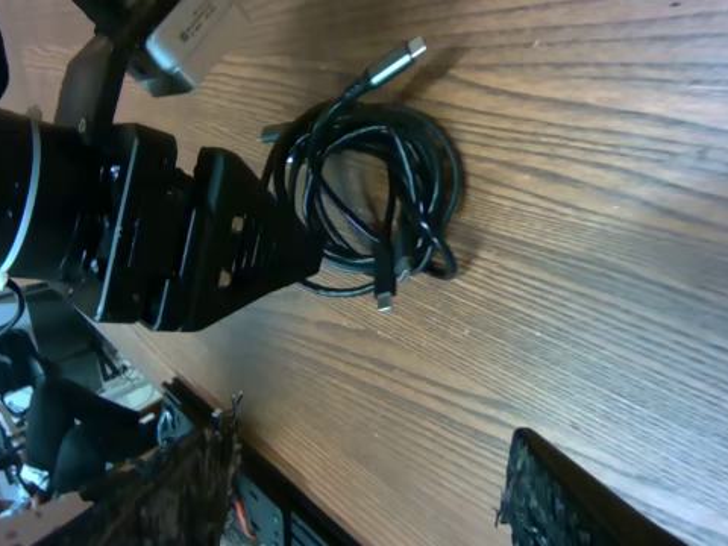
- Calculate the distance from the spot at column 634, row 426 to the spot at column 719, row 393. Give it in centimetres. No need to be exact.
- 4 cm.
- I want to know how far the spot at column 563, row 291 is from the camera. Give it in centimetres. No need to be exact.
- 22 cm.
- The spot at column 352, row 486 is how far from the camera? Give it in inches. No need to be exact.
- 15 in.
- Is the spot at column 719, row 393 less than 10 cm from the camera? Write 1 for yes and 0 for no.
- 0
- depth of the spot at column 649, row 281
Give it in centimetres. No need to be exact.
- 20 cm.
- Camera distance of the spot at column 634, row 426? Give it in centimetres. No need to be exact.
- 22 cm.
